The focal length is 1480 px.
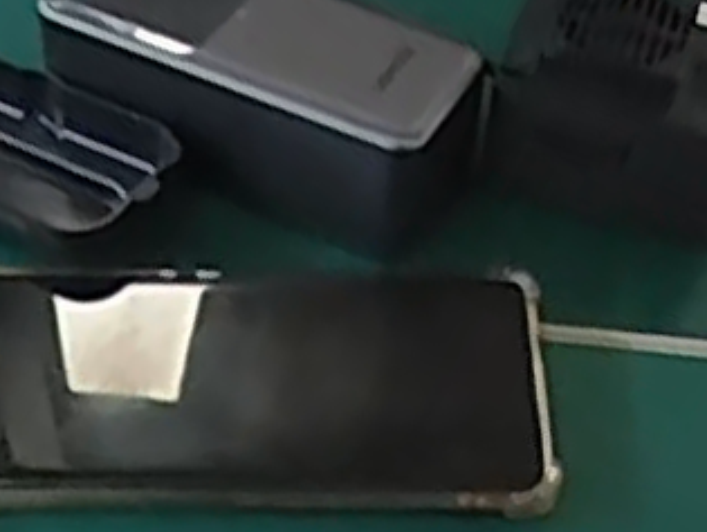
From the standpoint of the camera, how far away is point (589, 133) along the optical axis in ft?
1.433

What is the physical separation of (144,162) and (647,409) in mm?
167

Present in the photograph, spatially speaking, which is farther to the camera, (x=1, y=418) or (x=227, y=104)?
(x=227, y=104)

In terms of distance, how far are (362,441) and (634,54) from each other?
0.137m

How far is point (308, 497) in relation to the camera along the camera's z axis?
381mm

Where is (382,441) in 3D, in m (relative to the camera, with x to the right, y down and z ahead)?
(0.008, 0.046, 0.389)

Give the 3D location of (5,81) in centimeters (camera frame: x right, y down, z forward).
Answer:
(-10.9, -5.8, 46.8)

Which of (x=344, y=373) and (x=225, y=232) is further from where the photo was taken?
(x=225, y=232)

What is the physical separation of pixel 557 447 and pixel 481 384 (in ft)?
0.088

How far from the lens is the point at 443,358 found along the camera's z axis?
410 millimetres

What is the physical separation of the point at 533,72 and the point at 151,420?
5.96 inches

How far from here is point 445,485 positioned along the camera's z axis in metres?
0.383

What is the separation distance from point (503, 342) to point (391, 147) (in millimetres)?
63

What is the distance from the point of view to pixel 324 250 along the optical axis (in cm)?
44.3

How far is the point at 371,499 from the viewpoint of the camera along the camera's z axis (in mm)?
381

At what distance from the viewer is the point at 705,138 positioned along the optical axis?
425 millimetres

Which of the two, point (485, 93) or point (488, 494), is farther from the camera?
point (485, 93)

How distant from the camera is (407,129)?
0.416 m

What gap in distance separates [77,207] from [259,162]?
0.063 meters

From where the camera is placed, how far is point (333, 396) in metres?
0.397

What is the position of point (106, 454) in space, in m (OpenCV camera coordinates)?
(-0.064, 0.049, 0.384)
